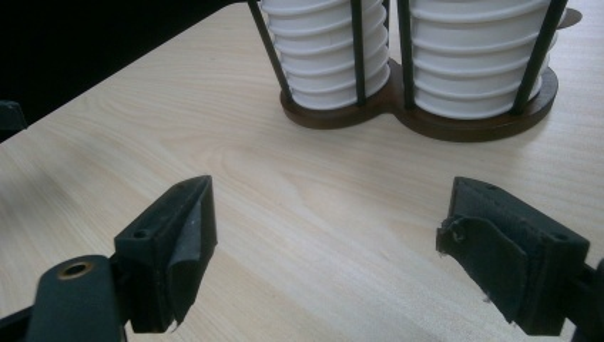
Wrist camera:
Query: Which has more distance from the camera: the point at [153, 322] or the point at [252, 69]? Answer in a sentence.
Result: Of the pair the point at [252, 69] and the point at [153, 322], the one farther out is the point at [252, 69].
Query: Distance of the point at [204, 107] from camera < 22cm? Yes or no?
Result: no
Query: What's the z-distance of the point at [97, 131] from the camera? Answer in a sentence.
Result: The point at [97, 131] is at a depth of 36.3cm.
Query: Give me the range from the camera to the point at [527, 32]. Answer in a sentence.
Result: In camera coordinates, the point at [527, 32] has a depth of 15.5cm.
Query: At what distance from the camera does the point at [124, 282] appear? Answer in a sentence.
Result: Judging by eye, the point at [124, 282] is 6.3cm from the camera.
